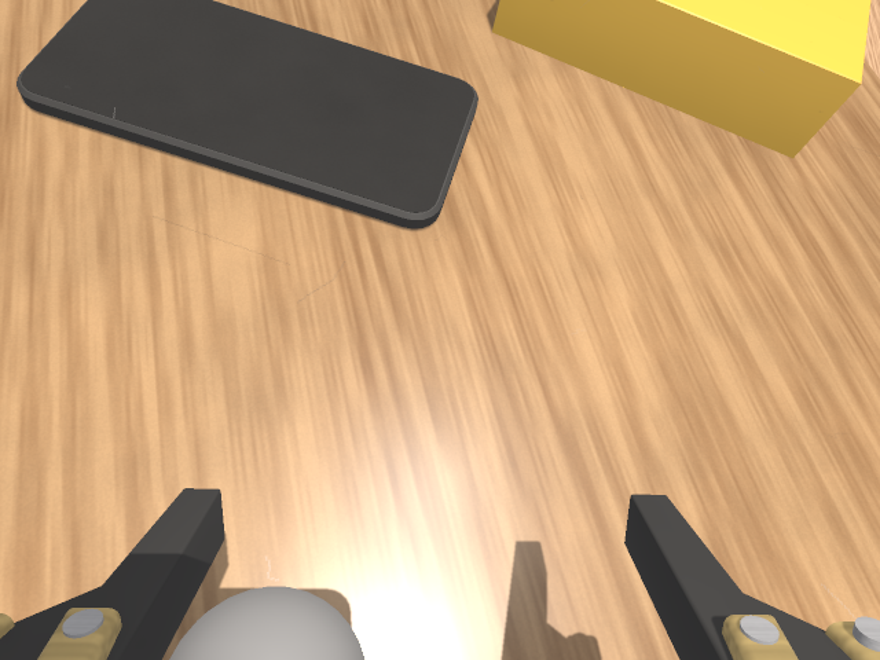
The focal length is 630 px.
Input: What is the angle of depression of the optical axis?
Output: 61 deg
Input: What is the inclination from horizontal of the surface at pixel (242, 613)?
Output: 48 deg
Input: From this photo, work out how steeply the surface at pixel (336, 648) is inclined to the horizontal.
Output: 51 deg
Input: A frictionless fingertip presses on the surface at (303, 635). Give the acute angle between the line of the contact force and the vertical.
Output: 38 deg
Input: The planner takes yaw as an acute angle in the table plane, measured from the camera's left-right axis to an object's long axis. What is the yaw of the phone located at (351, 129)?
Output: 15 deg
